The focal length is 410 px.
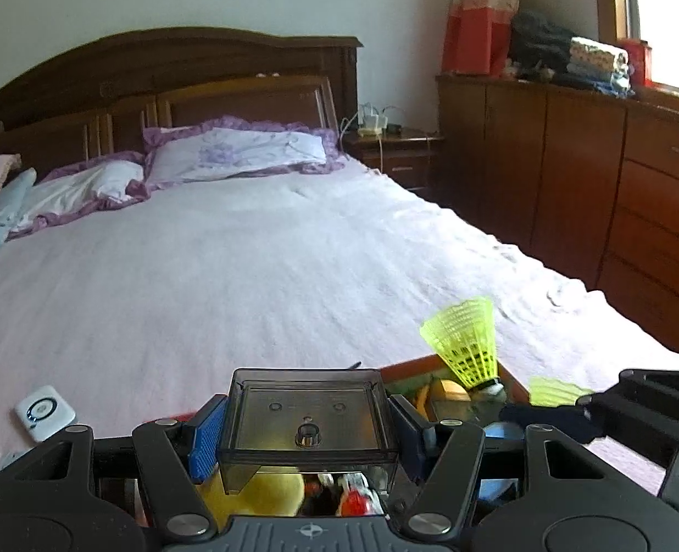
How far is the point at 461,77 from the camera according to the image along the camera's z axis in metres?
1.768

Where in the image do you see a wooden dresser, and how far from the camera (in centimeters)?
(632, 193), 106.8 centimeters

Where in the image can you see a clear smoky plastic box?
(307, 413)

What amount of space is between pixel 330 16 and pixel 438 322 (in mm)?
1839

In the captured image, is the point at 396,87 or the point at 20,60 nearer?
the point at 20,60

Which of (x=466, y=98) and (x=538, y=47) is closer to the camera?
(x=538, y=47)

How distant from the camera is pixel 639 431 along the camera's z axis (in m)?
0.125

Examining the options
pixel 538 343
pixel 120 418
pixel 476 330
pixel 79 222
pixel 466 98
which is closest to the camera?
pixel 476 330

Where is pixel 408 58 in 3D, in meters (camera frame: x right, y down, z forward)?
(0.362, -1.096, 1.847)

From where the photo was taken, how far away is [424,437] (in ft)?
0.340

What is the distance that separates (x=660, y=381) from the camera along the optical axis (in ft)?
0.451

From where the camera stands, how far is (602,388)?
384 mm

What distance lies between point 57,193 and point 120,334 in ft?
3.322

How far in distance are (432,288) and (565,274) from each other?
3.546ft

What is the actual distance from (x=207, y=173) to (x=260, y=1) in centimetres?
90.0

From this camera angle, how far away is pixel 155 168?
136.7cm

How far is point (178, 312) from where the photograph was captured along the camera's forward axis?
1.848 ft

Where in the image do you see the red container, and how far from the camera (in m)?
(412,371), 0.301 m

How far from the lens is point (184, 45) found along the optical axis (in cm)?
144.8

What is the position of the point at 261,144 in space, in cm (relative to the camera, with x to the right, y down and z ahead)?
(-28.7, -49.8, 148.2)
